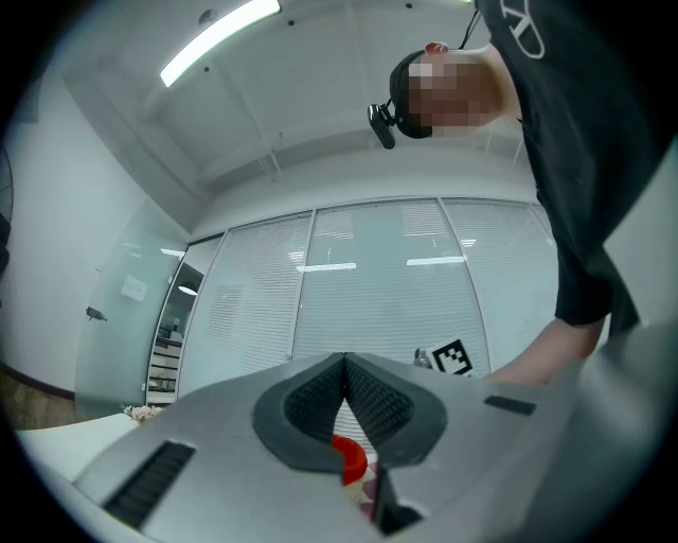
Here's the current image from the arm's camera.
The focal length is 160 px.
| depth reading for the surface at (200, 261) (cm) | 160 |
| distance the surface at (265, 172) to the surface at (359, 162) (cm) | 128 |
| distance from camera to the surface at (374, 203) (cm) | 127 |
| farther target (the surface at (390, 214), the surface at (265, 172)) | surface at (265, 172) |
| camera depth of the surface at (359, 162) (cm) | 167 |
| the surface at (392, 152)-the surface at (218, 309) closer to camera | surface at (218, 309) |
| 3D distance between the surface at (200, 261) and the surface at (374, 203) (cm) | 207 |
